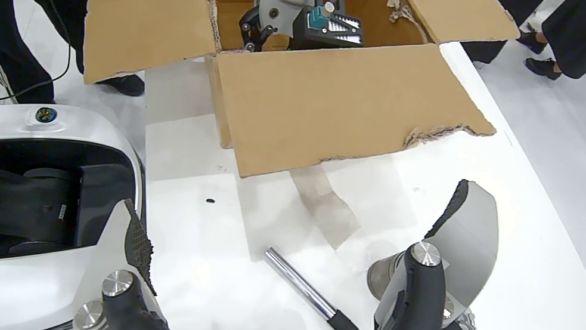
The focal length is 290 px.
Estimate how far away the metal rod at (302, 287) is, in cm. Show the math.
Real span ≈ 10.4 cm
Opposite edges: (266, 251), (333, 317)
Span in the image = √((333 - 266)² + (317 - 251)²) = 94 px
Depth = focal length × real span / span in the image = 290 × 10.4 / 94 = 32.1 cm
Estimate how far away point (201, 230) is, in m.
0.336
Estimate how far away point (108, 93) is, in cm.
113.0
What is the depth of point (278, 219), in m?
0.356
